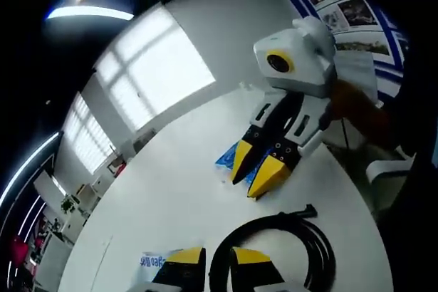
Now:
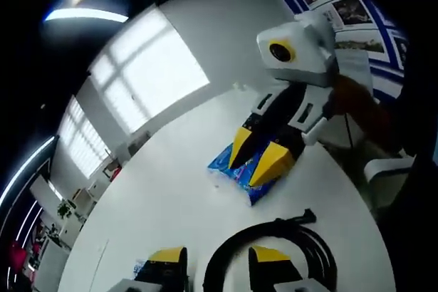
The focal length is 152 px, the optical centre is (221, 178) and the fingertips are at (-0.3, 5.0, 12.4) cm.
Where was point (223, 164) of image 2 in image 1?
[230, 160]
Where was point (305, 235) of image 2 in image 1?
[307, 228]
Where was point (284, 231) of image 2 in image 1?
[286, 225]
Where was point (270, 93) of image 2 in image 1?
[268, 103]
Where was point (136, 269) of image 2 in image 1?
[143, 261]
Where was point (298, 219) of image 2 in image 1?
[299, 214]
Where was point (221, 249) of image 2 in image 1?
[227, 241]
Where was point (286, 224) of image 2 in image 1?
[289, 218]
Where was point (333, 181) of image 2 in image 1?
[335, 179]
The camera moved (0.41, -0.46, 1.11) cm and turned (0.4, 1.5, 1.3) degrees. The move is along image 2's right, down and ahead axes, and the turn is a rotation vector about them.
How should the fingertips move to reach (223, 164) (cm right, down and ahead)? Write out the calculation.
In image 1: (230, 160)
Lens distortion: small
With the camera's turn undone = (230, 160) rotated by (-0.4, -1.5, -1.3) degrees = (226, 161)
Disparity in x = 226 - 223 = 3 px, too small to triangulate
Depth: about 21.9 cm
Right of the camera = (x - centre x) * depth / focal length = (223 - 221) * 21.9 / 152 = 0.3 cm
Down from the camera = (y - centre y) * depth / focal length = (164 - 178) * 21.9 / 152 = -2.0 cm
Offset = (right, down, depth) - fingertips = (0.3, -2.0, 21.9) - (-0.3, 5.0, 12.4) = (0.6, -7.0, 9.5) cm
Between the fingers? no
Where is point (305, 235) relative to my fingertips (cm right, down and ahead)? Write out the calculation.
In image 1: (307, 228)
Lens distortion: too large to triangulate
Depth: about 12.9 cm
Right of the camera: about 8.5 cm
Down from the camera: about 5.8 cm
Offset = (right, down, depth) - fingertips = (8.5, 5.8, 12.9) - (-0.3, 5.0, 12.4) = (8.8, 0.8, 0.5) cm
Between the fingers? no
